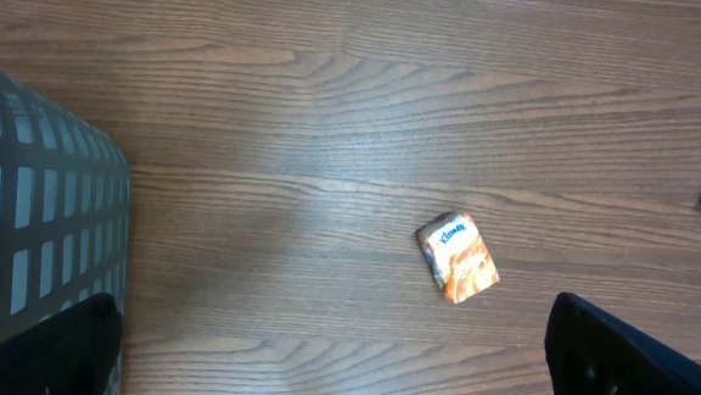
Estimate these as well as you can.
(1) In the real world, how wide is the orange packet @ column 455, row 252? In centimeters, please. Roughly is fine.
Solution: 6 cm.
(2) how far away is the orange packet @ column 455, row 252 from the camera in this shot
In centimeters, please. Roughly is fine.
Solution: 37 cm.
